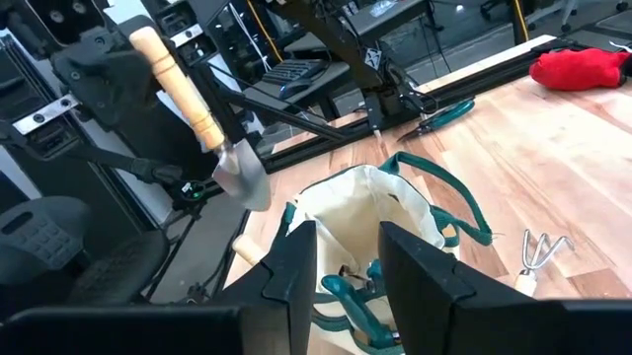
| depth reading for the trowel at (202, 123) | 24.7cm |
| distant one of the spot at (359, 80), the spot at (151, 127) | The spot at (151, 127) |
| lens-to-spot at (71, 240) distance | 145.9cm |
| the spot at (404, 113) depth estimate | 73.3cm |
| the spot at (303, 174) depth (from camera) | 74.6cm |
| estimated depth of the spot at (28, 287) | 133.6cm |
